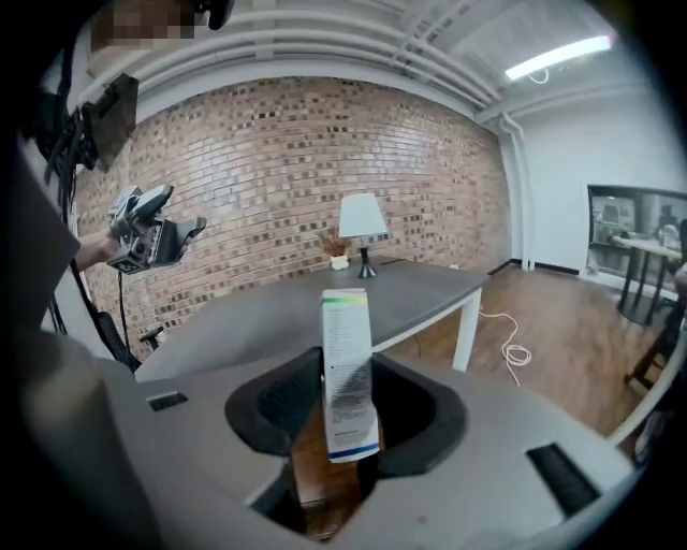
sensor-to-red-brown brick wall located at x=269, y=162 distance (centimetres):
92.4
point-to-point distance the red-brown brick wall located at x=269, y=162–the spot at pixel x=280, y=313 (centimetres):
101.8
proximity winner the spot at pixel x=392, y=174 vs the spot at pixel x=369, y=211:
spot at pixel x=369, y=211
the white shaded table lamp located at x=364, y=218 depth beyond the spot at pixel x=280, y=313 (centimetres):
10.7
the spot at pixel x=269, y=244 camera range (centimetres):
103.8
